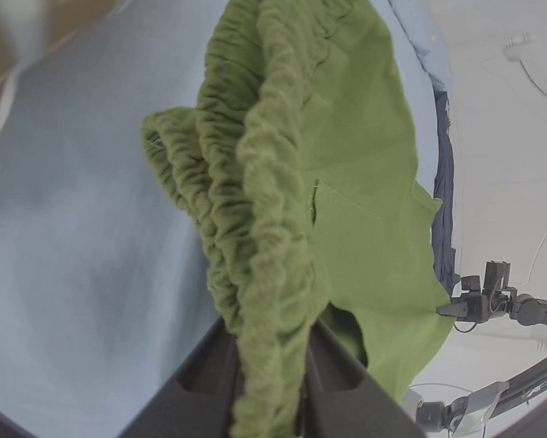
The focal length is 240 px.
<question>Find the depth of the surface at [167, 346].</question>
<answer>It's about 10.4 cm away.</answer>
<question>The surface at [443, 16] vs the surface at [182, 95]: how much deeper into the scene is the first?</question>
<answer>Roughly 91.8 cm.</answer>
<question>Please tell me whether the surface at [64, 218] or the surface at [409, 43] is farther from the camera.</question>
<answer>Probably the surface at [409, 43].</answer>
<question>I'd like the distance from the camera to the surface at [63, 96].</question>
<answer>6.6 cm or so.</answer>
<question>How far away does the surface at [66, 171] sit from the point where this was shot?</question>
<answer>I'd say 7.2 cm.</answer>
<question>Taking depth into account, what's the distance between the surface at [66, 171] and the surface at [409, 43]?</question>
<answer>It comes to 78.0 cm.</answer>
